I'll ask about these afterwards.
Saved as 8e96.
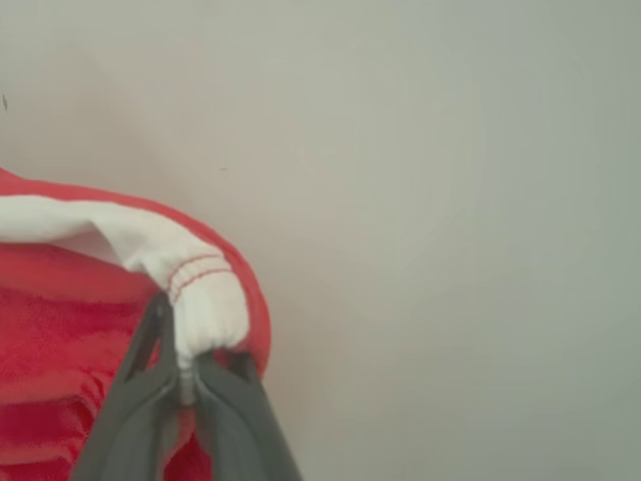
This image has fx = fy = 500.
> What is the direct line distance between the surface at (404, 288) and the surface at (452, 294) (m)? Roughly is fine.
0.02 m
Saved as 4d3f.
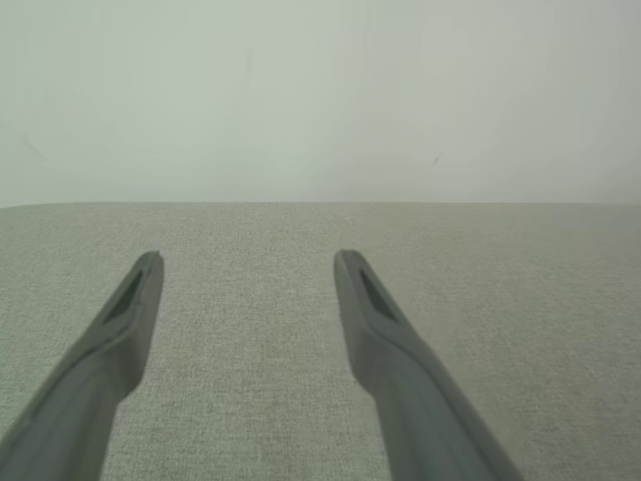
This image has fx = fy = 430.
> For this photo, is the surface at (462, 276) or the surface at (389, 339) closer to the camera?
the surface at (389, 339)
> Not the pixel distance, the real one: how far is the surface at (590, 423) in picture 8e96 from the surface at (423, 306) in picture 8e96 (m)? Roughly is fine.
0.09 m
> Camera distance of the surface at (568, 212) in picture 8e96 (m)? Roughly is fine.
0.24 m
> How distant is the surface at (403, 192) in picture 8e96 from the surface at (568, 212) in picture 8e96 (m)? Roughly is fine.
0.07 m
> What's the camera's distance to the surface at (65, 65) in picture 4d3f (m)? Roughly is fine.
0.53 m
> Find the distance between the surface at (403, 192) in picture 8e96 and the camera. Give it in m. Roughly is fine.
0.26 m
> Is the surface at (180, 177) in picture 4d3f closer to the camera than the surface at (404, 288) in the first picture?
no
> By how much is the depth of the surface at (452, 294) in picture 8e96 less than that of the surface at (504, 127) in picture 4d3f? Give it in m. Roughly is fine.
0.40 m
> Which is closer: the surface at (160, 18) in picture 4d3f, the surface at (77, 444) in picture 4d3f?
the surface at (77, 444) in picture 4d3f
